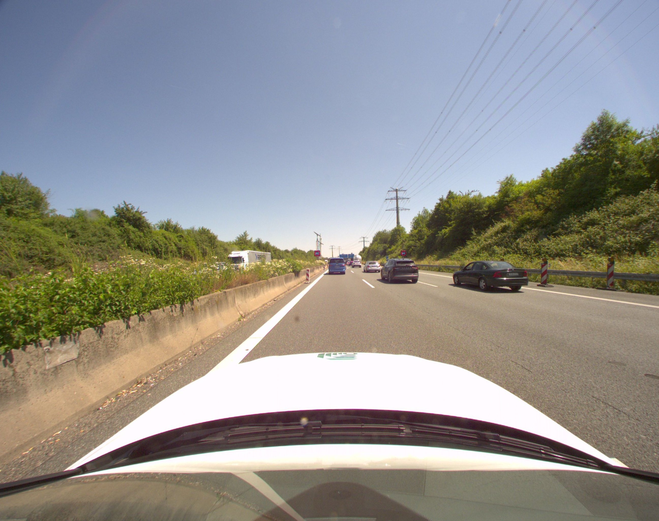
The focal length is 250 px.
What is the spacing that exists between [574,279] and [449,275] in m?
9.87

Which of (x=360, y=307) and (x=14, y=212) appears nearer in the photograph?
(x=360, y=307)

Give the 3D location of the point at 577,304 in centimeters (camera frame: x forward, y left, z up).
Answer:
(789, -778, -143)

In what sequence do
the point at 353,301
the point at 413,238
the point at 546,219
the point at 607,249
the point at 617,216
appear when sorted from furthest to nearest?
the point at 413,238, the point at 546,219, the point at 617,216, the point at 607,249, the point at 353,301

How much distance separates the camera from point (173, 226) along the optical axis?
45422 millimetres

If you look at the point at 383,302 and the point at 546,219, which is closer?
the point at 383,302

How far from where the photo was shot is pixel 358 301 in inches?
363

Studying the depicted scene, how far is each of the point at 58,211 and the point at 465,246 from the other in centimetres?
5258

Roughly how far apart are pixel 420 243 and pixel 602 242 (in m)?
35.0

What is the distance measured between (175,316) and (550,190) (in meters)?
31.8

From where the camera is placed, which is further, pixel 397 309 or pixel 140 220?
pixel 140 220

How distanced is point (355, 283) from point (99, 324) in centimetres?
1438

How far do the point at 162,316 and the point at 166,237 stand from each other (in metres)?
44.6

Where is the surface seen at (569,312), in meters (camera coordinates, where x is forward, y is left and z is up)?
(6.78, -6.47, -1.44)

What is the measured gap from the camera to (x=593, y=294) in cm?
971

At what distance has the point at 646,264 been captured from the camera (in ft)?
34.5

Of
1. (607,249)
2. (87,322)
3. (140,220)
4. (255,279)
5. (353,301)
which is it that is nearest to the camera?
(87,322)

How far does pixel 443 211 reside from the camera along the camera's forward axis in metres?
47.5

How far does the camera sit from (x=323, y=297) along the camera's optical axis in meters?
10.3

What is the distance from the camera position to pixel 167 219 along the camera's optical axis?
45.2 meters

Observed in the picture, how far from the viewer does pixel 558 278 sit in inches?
556

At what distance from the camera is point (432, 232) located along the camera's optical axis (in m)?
49.6

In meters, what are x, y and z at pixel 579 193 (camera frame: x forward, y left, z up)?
(22.22, -22.11, 5.85)
